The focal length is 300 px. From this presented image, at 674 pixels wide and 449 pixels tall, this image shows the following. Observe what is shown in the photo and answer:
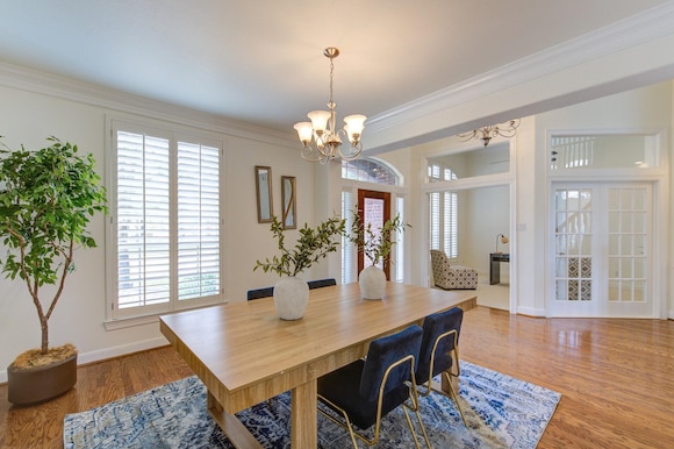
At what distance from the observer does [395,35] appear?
2117mm

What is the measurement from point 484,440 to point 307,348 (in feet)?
4.59

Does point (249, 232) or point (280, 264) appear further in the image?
point (249, 232)

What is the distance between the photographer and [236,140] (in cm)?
387

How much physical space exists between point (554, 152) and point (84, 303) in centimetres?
607

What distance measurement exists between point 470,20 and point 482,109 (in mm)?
943

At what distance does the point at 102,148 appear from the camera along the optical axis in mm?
2972

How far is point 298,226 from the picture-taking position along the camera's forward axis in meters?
4.42

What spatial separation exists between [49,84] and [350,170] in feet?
12.1

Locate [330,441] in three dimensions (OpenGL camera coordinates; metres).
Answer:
(-0.04, -1.35, -1.87)

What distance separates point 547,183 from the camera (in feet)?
14.4

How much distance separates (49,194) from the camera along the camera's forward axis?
2.19m

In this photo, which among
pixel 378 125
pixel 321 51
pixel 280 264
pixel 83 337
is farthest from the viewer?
pixel 378 125

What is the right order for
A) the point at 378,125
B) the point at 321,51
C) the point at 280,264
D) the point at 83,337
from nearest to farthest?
the point at 280,264
the point at 321,51
the point at 83,337
the point at 378,125

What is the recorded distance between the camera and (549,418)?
82.7 inches

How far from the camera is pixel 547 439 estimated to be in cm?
191

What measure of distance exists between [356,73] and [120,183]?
2.51 meters

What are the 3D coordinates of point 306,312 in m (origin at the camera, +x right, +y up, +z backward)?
(-0.21, -0.58, -2.00)

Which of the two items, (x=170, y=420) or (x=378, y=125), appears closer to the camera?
(x=170, y=420)

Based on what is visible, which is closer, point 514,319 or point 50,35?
point 50,35

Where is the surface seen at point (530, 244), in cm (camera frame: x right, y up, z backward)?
(282, -30, -443)

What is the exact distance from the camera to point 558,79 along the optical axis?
2352mm

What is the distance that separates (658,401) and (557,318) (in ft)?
7.13
